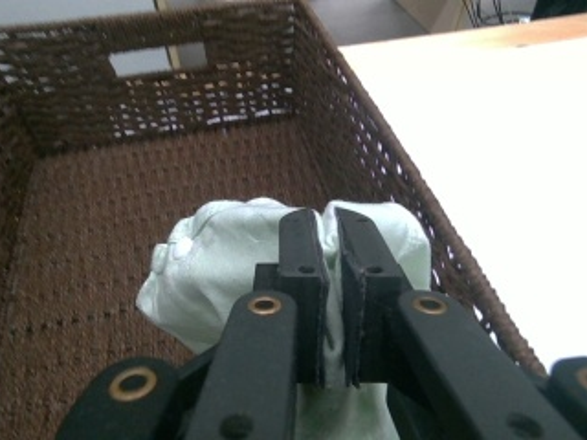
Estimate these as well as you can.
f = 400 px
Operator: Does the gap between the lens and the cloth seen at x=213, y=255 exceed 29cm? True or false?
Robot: False
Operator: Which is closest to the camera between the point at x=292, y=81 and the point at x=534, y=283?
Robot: The point at x=534, y=283
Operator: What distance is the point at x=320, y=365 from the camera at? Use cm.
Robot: 8.3cm
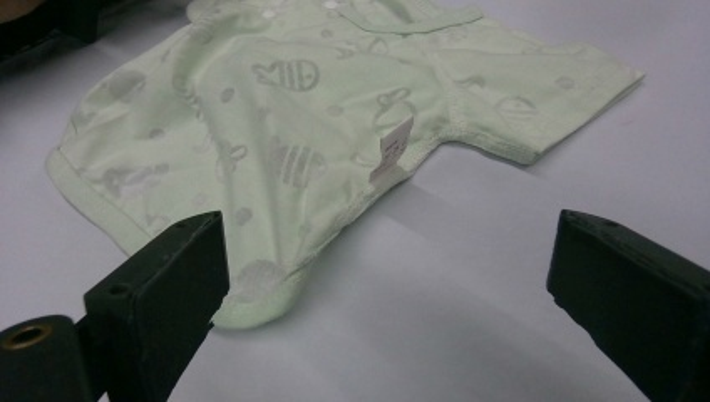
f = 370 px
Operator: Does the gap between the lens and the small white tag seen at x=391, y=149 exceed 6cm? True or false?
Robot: True
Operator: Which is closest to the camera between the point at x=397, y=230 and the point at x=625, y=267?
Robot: The point at x=625, y=267
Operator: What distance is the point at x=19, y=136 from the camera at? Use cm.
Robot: 22.4cm
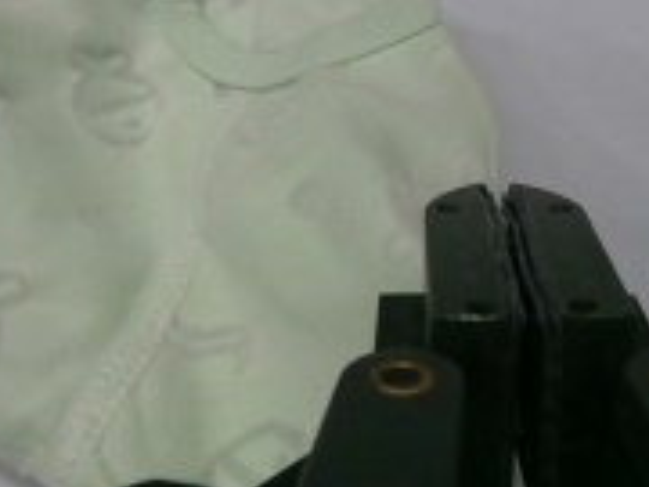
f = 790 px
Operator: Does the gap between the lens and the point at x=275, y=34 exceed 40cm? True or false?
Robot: False
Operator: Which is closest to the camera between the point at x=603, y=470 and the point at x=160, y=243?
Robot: The point at x=603, y=470
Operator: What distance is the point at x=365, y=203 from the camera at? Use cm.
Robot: 15.2cm
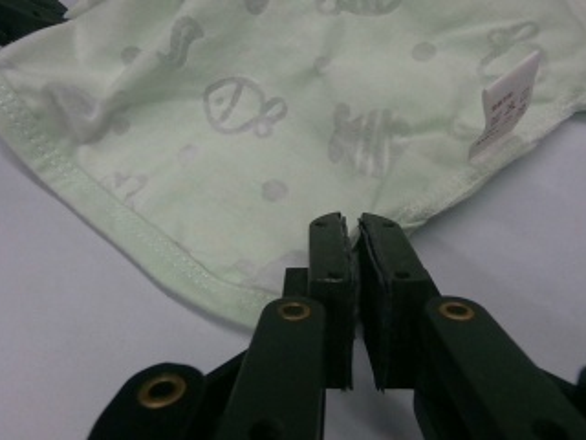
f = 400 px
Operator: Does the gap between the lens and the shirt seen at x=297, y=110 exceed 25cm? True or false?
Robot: False
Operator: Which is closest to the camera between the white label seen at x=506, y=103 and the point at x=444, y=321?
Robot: The point at x=444, y=321
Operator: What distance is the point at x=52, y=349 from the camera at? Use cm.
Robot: 11.1cm
